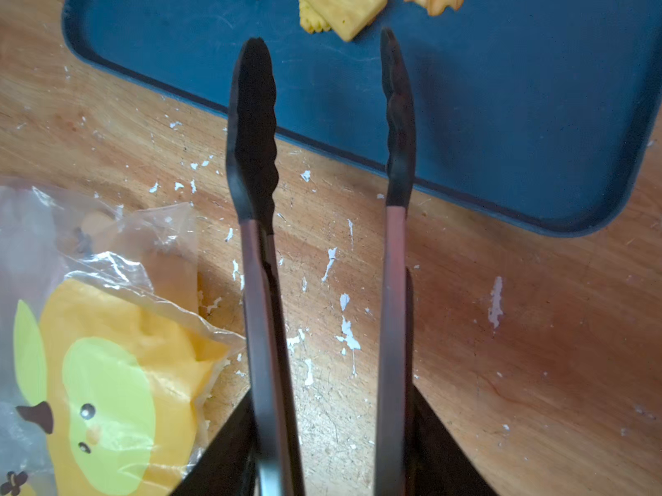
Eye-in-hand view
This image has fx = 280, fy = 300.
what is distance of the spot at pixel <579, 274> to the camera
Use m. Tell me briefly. It's 0.164 m away.
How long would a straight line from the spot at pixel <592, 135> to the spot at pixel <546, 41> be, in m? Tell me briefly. Around 0.061 m.
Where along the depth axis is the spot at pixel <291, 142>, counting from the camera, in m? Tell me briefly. It's 0.173 m away.
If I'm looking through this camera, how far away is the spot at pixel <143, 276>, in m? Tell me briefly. 0.156 m.
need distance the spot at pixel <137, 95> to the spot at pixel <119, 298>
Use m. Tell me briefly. 0.141 m or so.
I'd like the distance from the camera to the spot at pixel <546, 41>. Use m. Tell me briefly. Close to 0.168 m.
